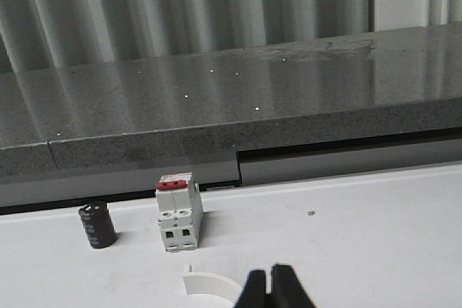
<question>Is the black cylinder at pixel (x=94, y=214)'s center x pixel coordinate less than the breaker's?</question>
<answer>yes</answer>
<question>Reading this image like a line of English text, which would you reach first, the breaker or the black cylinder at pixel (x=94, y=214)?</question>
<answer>the black cylinder</answer>
